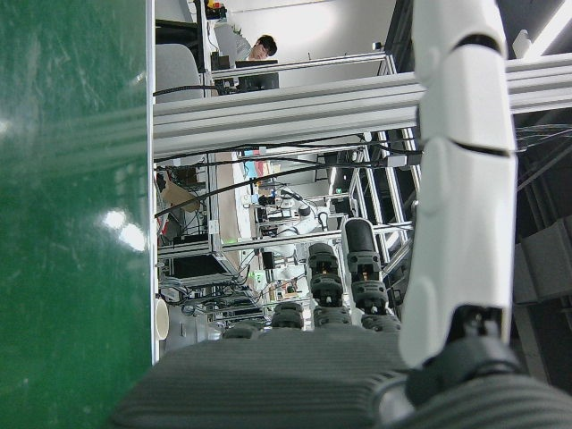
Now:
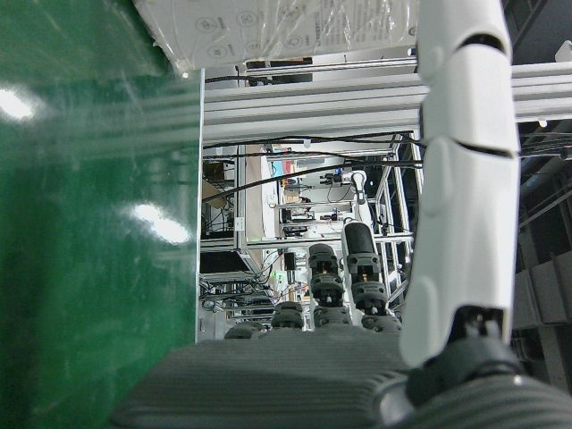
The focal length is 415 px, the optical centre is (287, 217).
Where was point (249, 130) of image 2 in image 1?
[203, 140]
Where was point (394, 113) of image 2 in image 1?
[341, 118]
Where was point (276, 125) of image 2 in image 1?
[229, 135]
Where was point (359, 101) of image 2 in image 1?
[307, 108]
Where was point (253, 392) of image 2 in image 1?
on the gripper
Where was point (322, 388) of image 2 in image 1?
on the gripper
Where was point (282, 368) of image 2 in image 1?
on the gripper
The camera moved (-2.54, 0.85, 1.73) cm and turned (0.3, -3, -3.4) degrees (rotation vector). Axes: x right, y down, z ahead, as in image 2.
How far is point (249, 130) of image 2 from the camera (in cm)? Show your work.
Same point in image 1: (203, 140)
Lens distortion: small
Corrected for the turn = (203, 140) rotated by (-0.3, 3, 3.4) degrees = (230, 139)
Disparity in x = 230 − 249 = -19 px
Pixels from centre = 230 − 287 = -57 px
Depth = (focal length × move right − pixels from centre × move ahead) / disparity = (415 × (-2.54) − (-57) × 1.73) / (-19) = (-1054.1 − (-98.61)) / (-19) = -955.49 / (-19) = 50.3 cm
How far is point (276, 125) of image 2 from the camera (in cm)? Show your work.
Same point in image 1: (229, 135)
Lens distortion: small
Corrected for the turn = (229, 135) rotated by (-0.3, 3, 3.4) degrees = (256, 135)
Disparity in x = 256 − 276 = -20 px
Pixels from centre = 256 − 287 = -31 px
Depth = (focal length × move right − pixels from centre × move ahead) / disparity = (415 × (-2.54) − (-31) × 1.73) / (-20) = (-1054.1 − (-53.63)) / (-20) = -1000.47 / (-20) = 50.0 cm
